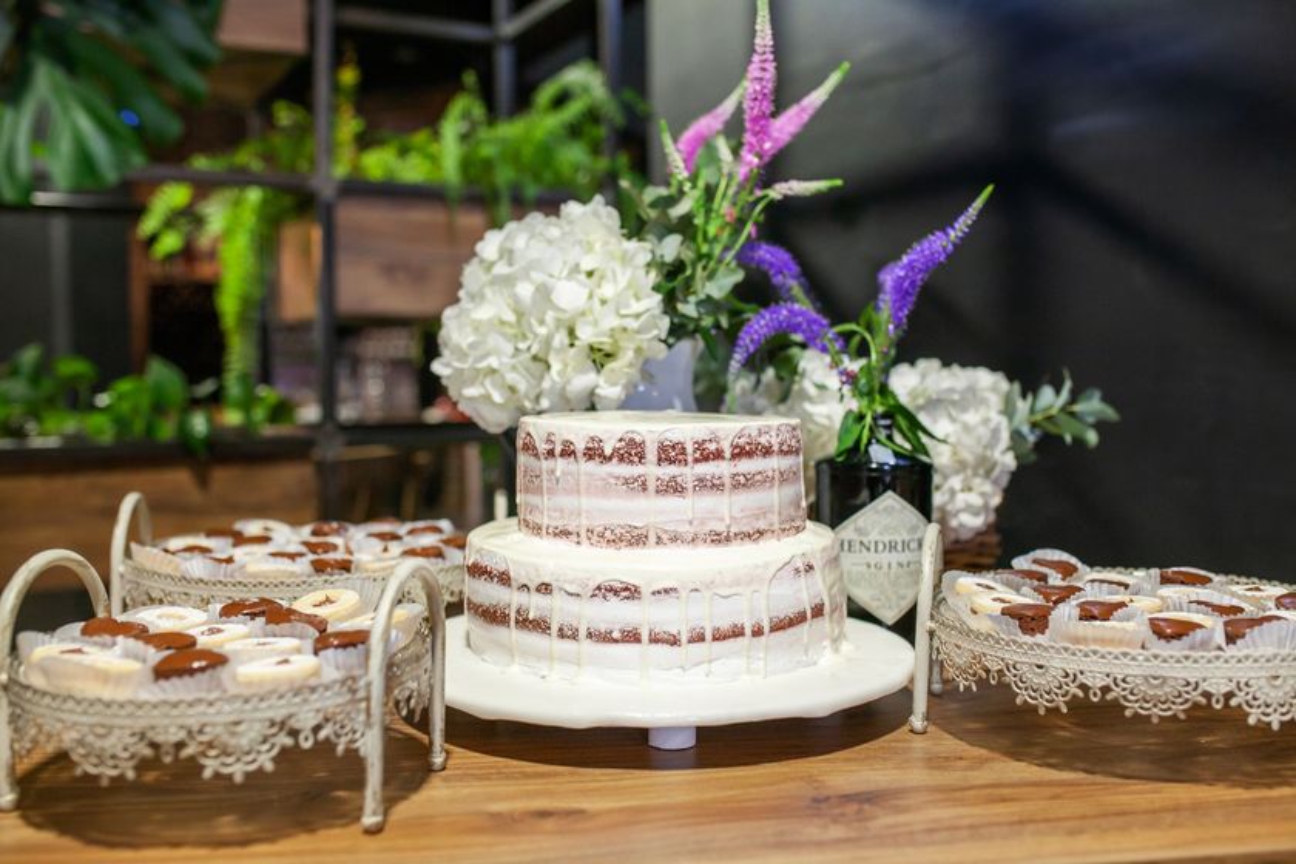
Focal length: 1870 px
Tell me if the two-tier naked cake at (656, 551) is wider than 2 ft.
no

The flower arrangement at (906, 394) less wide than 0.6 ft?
no

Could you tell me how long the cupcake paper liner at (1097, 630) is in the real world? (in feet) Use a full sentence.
End to end, the cupcake paper liner at (1097, 630) spans about 0.2 ft.

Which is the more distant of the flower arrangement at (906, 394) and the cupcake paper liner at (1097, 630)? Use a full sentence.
For the flower arrangement at (906, 394) versus the cupcake paper liner at (1097, 630), the deeper object is the flower arrangement.

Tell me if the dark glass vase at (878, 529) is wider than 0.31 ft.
no

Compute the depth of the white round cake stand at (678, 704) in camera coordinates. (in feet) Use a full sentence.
The white round cake stand at (678, 704) sits 3.9 ft from the camera.

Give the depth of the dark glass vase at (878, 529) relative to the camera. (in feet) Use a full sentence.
In camera coordinates, the dark glass vase at (878, 529) has a depth of 4.7 ft.

